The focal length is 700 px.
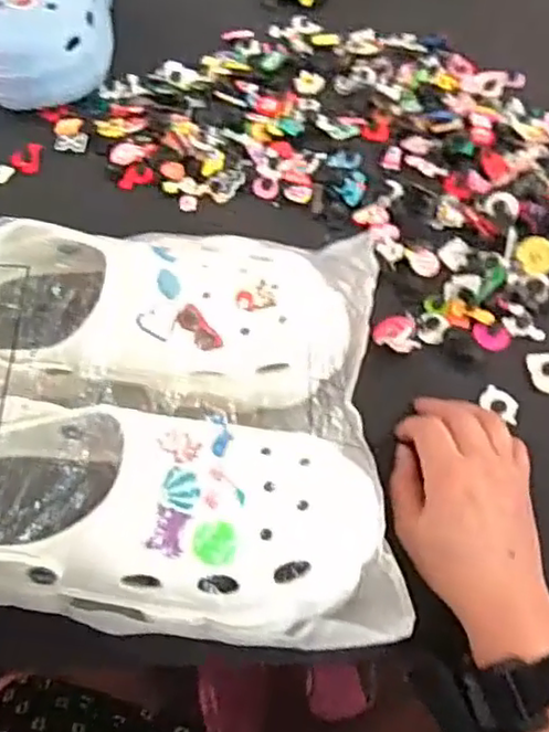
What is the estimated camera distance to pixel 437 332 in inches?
21.04

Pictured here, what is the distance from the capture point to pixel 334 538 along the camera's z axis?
0.402 m

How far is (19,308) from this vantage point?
0.413 metres

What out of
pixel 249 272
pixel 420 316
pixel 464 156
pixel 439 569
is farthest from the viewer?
pixel 464 156

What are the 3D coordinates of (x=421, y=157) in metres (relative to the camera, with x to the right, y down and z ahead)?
(0.131, -0.187, 0.633)

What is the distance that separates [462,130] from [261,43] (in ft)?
0.772

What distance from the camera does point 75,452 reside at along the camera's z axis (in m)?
0.382

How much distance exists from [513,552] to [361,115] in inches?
17.07

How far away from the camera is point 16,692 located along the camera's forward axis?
24.65 inches

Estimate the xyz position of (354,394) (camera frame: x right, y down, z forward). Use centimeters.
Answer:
(5.6, 2.1, 50.2)

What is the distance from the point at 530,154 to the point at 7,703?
26.71 inches

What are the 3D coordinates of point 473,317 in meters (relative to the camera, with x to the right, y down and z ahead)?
(0.152, -0.037, 0.543)

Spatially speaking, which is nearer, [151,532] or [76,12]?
[151,532]

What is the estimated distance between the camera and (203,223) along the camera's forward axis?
1.997 ft

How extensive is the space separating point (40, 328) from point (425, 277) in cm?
30.6

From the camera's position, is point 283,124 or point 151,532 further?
point 283,124

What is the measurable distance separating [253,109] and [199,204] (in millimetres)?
119

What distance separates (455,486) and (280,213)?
0.980 feet

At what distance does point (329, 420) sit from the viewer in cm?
41.3

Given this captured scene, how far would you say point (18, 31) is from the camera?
635 millimetres

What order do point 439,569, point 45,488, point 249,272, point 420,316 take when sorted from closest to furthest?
1. point 45,488
2. point 439,569
3. point 249,272
4. point 420,316

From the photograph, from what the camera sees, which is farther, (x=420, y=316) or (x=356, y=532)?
(x=420, y=316)

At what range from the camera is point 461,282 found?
0.547 metres
